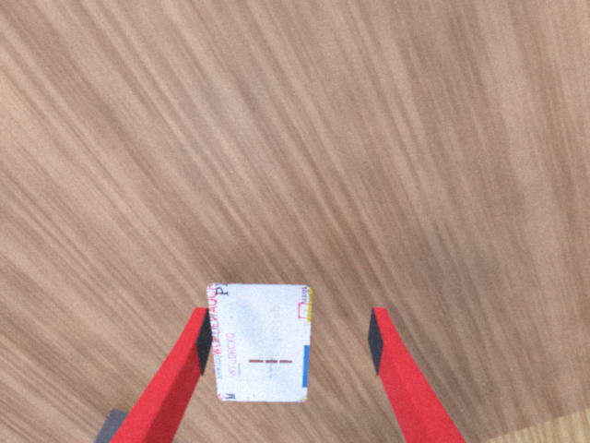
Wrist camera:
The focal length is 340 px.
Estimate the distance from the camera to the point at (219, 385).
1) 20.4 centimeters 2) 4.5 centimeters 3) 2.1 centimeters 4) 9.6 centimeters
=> 1
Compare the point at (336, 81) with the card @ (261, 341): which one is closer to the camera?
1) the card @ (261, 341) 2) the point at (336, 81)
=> 2
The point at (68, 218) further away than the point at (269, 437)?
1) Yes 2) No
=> 2
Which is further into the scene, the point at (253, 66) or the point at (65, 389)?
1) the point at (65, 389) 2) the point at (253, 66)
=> 1
